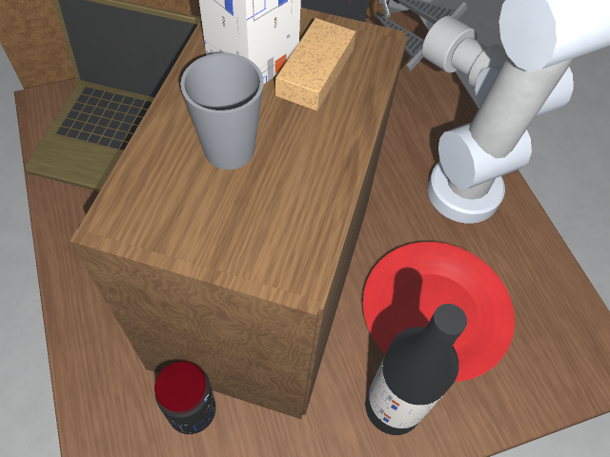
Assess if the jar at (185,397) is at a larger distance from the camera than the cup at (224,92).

Yep.

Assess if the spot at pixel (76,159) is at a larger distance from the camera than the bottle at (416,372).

Yep.

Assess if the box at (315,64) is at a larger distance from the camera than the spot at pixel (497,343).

Nope.

